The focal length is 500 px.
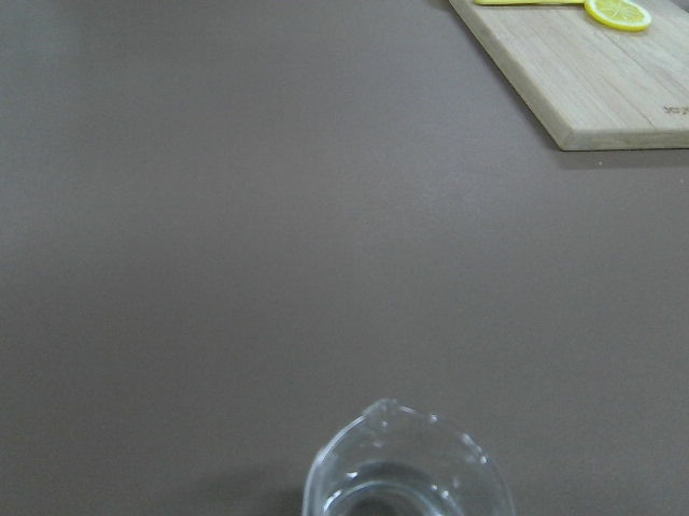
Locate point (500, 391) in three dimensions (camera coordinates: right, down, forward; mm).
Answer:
(65, 57, 210)

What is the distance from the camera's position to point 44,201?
10.47 inches

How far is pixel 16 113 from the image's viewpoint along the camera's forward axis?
319 millimetres

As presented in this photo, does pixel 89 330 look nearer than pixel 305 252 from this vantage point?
Yes

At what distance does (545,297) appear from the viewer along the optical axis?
24.8 centimetres

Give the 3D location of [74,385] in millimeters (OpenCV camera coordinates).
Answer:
(-107, 51, 197)

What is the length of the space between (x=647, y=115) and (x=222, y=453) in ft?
1.154

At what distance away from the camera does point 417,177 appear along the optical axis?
0.307 m

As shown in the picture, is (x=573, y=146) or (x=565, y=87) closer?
(x=573, y=146)

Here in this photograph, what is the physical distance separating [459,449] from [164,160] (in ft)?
0.750

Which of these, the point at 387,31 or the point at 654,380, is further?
the point at 387,31

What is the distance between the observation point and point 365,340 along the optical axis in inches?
8.77

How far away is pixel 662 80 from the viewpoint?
392mm

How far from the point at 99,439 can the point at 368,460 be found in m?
0.099

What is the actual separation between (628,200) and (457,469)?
8.65 inches

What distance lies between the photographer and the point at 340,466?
17.2 cm

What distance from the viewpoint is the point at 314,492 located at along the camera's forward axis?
0.166 m

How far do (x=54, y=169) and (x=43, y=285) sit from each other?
0.292 ft

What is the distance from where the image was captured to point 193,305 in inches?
8.95

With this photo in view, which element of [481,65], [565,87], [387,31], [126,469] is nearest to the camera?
[126,469]

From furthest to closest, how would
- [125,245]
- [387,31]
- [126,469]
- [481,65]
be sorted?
[387,31], [481,65], [125,245], [126,469]

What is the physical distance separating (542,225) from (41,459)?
0.863 ft

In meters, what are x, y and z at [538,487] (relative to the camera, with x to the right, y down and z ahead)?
(0.072, 0.086, 0.184)
